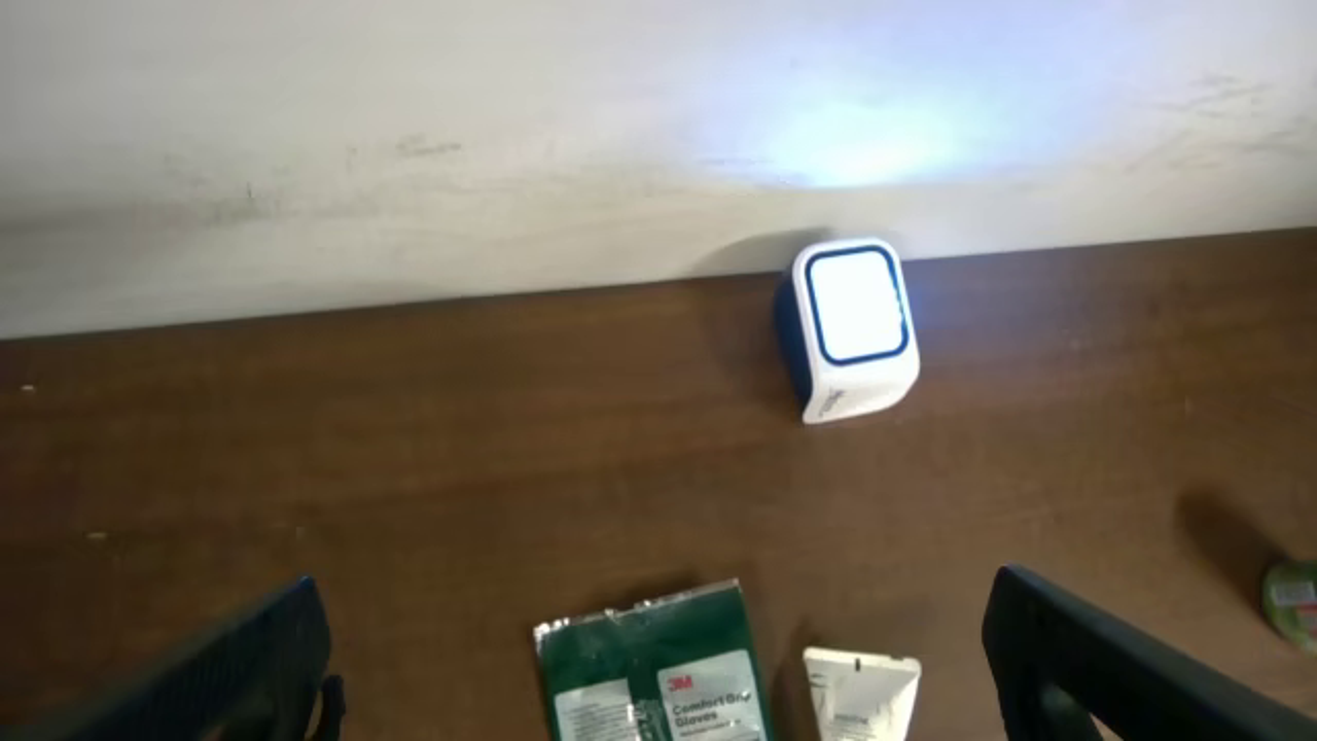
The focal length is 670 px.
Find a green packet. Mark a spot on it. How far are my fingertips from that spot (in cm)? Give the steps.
Where the fingertips would meet: pixel (656, 610), depth ≈ 9.5 cm
Green packet: pixel (651, 667), depth ≈ 43.6 cm
Ahead = object depth − fingertip depth = 43.6 − 9.5 = 34.1 cm
Right of the fingertips ≈ -0.7 cm
Down from the fingertips ≈ 15.9 cm
Total distance = √(ahead² + right² + down²) = √(34.1² + (-0.7)² + 15.9²) = 37.6 cm
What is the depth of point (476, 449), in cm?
49.7
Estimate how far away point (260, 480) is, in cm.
46.9
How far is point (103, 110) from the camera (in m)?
0.33
